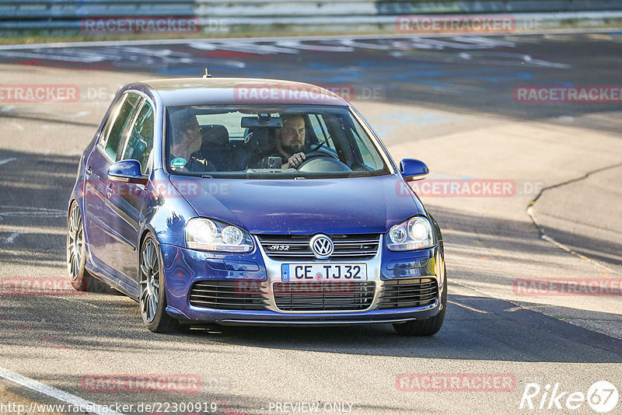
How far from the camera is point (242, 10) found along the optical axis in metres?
59.5

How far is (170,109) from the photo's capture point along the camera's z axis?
53.5 ft

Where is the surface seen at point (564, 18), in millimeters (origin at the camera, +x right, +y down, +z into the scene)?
(7980, -5970, 69312)

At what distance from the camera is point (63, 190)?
26.5m

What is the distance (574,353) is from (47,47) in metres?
38.0

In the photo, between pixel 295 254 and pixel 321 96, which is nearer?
pixel 295 254

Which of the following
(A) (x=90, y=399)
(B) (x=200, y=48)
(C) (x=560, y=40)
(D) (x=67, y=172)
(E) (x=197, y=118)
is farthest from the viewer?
(C) (x=560, y=40)

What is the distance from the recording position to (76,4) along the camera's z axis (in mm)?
53687

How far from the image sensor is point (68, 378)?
12344 millimetres

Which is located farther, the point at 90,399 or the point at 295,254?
the point at 295,254

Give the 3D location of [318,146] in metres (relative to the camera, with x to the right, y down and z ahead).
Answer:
(0.06, -0.47, 17.02)

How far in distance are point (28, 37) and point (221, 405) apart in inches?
1652

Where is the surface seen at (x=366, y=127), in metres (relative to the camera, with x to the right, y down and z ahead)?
(0.44, -0.62, 17.22)

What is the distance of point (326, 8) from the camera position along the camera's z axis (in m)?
61.7

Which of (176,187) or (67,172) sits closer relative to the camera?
(176,187)

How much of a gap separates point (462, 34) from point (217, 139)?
52269 mm

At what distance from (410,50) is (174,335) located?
4504 cm

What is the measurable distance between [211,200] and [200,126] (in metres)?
1.93

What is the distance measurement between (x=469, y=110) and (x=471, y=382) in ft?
102

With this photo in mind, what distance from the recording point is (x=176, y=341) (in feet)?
46.9

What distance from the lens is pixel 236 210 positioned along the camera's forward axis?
46.5 feet

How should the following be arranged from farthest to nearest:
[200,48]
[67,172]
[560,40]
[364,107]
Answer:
[560,40], [200,48], [364,107], [67,172]

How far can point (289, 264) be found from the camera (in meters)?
13.8
